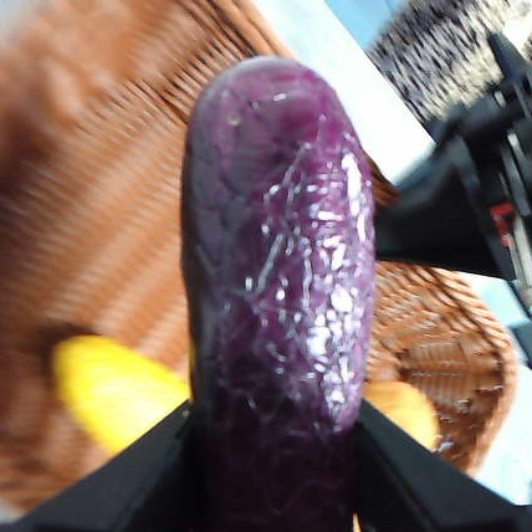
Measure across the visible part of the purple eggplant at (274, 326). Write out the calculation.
Physical span ≈ 3.3 cm
Edges: (190, 326), (369, 326)
Span in the image = 369 − 190 = 179 px
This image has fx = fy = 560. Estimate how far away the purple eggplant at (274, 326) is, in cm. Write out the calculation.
Distance = focal length × physical span / span in the image = 560 × 3.3 / 179 = 10.3 cm
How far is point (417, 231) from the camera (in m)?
0.25
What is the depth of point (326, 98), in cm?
9.6
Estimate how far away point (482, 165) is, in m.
0.22
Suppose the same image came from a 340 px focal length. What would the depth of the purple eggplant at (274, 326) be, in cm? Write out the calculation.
Distance = focal length × physical span / span in the image = 340 × 3.3 / 179 = 6.3 cm
